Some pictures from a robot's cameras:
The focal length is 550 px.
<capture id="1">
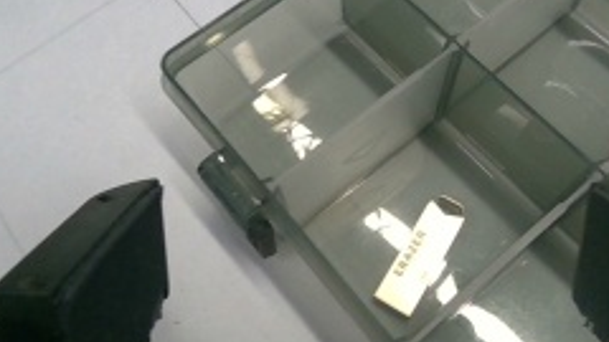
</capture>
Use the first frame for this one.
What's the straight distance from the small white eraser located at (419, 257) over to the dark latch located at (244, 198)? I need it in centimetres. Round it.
6
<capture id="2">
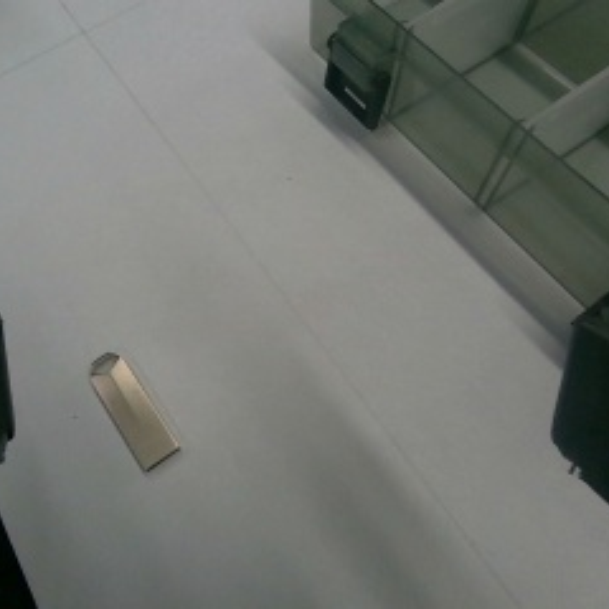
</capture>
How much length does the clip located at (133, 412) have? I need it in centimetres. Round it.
4
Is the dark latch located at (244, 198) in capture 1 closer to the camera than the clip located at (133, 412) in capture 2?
yes
